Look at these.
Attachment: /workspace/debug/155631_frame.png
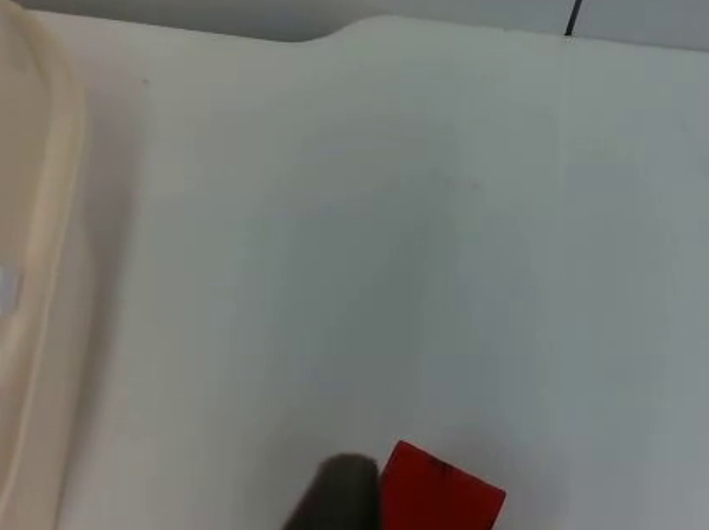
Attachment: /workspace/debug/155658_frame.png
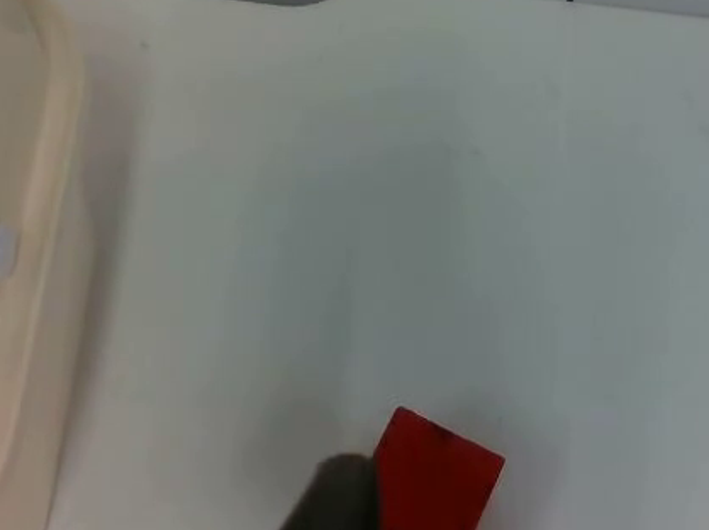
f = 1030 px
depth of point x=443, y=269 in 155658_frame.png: 50 cm.
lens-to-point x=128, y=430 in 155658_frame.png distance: 46 cm.
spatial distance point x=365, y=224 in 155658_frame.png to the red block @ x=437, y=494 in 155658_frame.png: 16 cm.
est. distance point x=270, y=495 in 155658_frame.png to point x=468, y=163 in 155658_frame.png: 20 cm.
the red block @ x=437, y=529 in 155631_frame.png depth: 41 cm.
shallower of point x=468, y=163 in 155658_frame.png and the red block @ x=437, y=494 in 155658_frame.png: The red block @ x=437, y=494 in 155658_frame.png.
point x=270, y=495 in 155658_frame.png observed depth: 45 cm.
